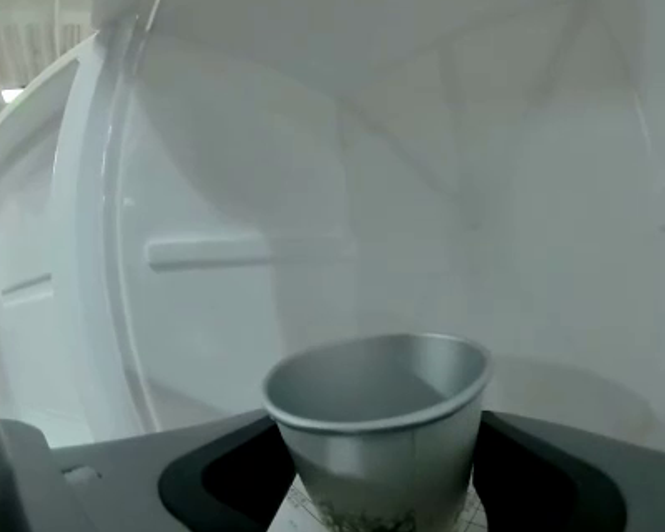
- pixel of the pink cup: Can't see any pink cup
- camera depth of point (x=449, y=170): 348 mm
